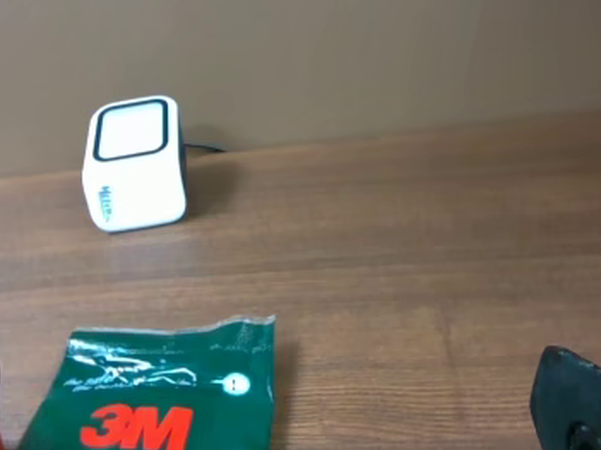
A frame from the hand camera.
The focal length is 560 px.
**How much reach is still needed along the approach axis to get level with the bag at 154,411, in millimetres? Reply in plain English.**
Along the tool axis, the bag at 154,411 sits beyond the tool tip by 147 mm.

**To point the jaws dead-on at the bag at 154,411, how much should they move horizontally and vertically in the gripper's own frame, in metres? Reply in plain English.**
To center the bag at 154,411 on the tool axis, the gripper moves 0.061 m to the left and 0.174 m down.

